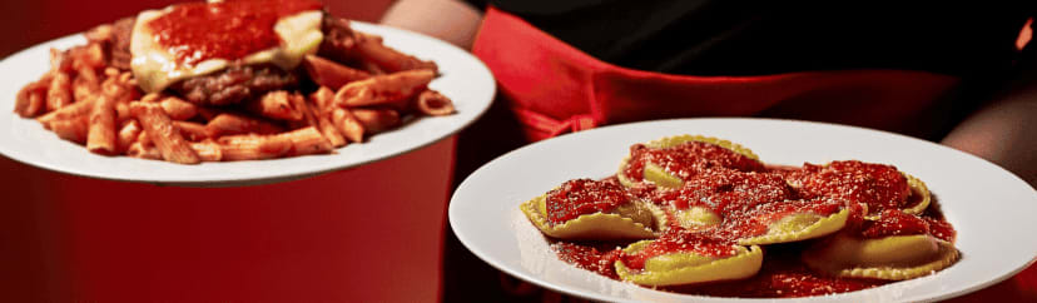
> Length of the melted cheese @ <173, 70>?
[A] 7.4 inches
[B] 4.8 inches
B
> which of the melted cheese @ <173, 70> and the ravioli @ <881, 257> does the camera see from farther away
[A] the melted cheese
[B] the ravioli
A
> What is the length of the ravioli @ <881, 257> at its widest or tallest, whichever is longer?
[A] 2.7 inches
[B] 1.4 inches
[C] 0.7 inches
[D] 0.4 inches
A
